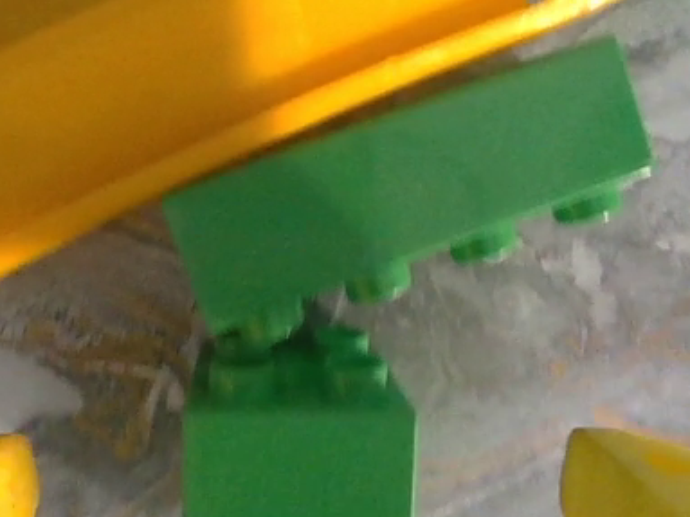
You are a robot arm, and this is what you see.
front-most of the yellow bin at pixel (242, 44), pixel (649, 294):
The yellow bin at pixel (242, 44).
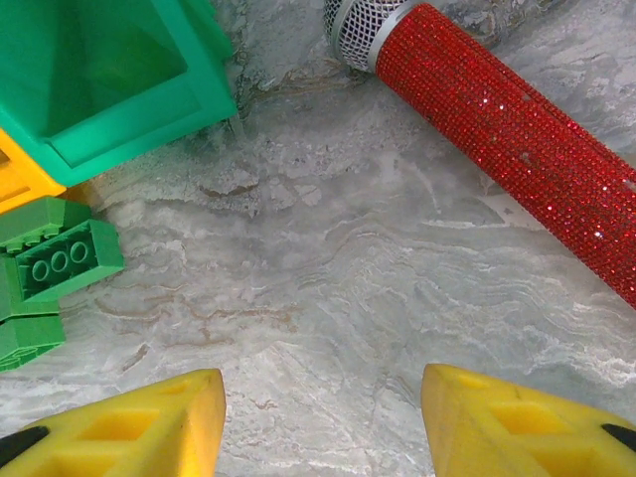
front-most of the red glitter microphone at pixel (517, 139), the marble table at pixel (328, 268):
The red glitter microphone.
